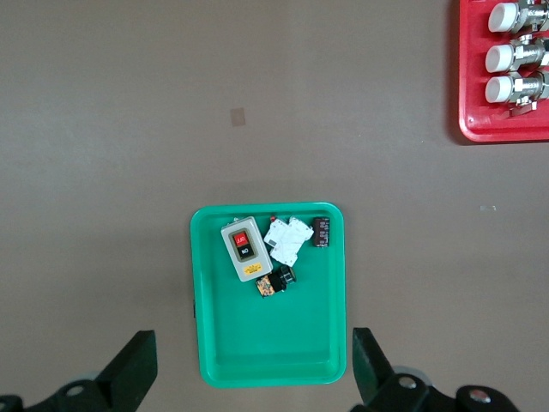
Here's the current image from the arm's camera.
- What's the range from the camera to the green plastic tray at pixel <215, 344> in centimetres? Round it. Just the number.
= 62
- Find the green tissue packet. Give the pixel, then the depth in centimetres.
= not in view
